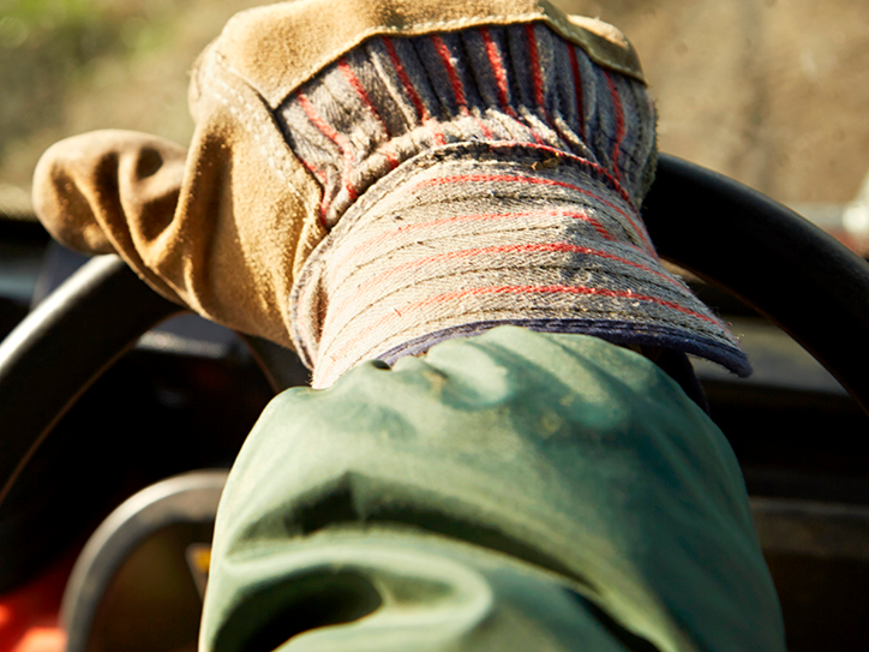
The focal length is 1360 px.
- Give an estimate of the overall length of the glove cuff at (491, 264). [centimeters] Leave out the unit.
= 9.9
- Which is nearer to us in this shot, the glove cuff at (491, 264) or the green sleeve at (491, 513)?
= green sleeve
